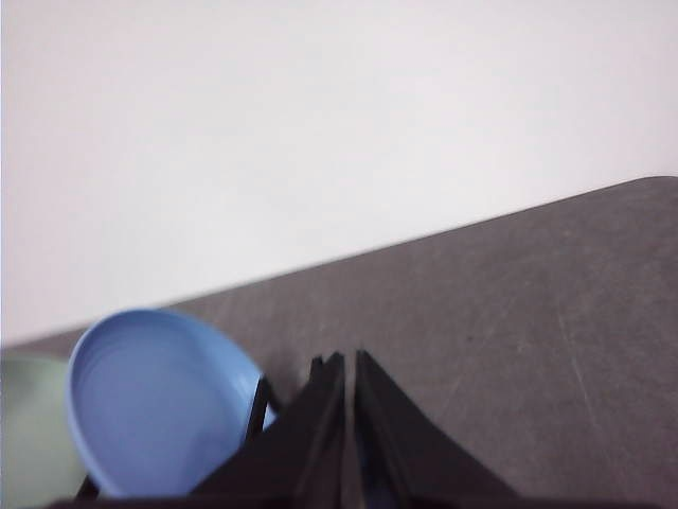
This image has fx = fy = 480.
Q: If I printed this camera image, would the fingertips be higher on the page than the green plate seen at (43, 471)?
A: Yes.
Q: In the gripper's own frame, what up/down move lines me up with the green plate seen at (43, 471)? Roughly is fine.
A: It's 25 centimeters down in the gripper's frame.
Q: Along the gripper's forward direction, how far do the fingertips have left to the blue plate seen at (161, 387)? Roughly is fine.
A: Approx. 22 centimeters.
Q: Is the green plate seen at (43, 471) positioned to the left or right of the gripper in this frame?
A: The answer is left.
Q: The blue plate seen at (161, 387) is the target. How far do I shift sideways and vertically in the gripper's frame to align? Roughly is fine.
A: Move 15 centimeters to the left and 17 centimeters down.
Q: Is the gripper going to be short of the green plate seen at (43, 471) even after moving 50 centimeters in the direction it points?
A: no
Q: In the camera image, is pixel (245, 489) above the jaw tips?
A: No.
